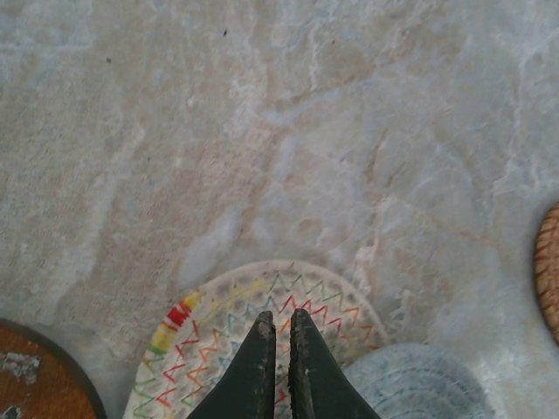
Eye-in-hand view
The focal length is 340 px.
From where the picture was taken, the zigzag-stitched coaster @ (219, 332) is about 122 millimeters away.
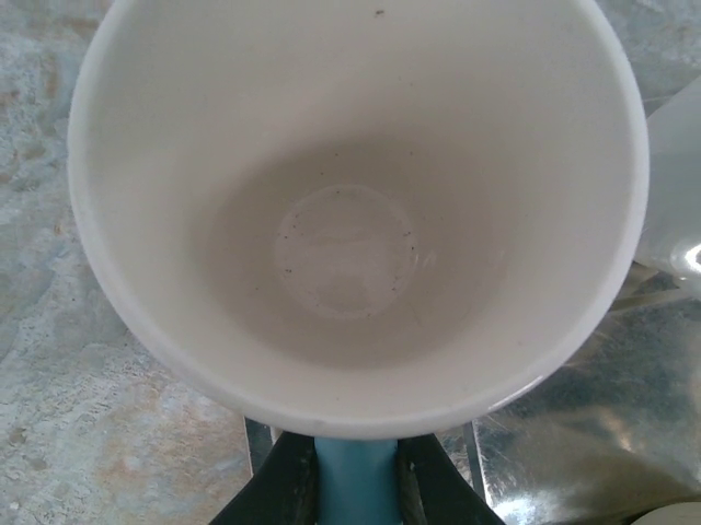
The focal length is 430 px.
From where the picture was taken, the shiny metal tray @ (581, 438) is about 178 millimeters away.
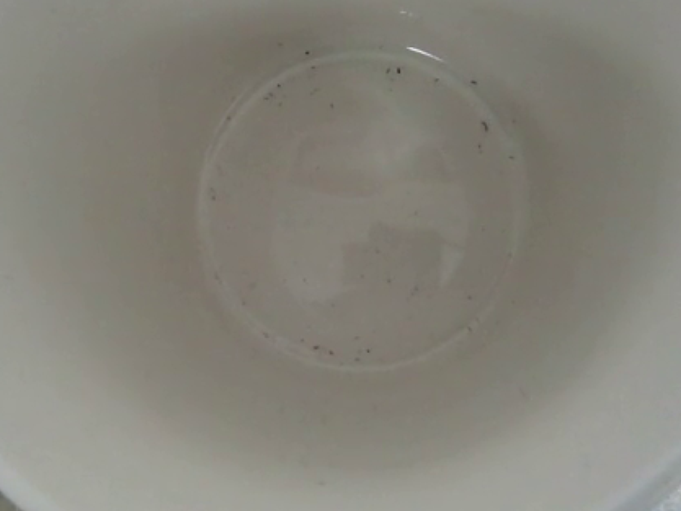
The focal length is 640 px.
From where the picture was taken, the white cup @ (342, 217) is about 139 millimeters away.
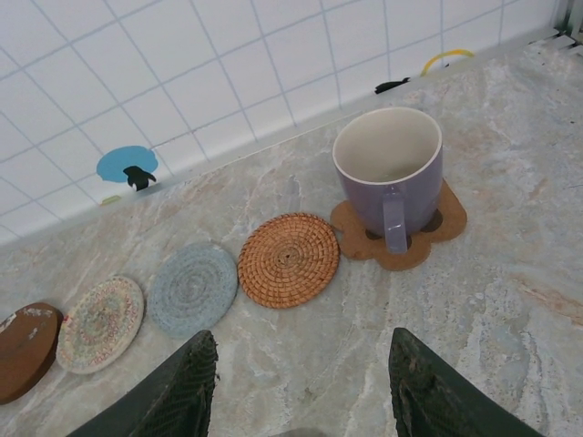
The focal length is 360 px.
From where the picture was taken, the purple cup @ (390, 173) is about 363 millimeters away.
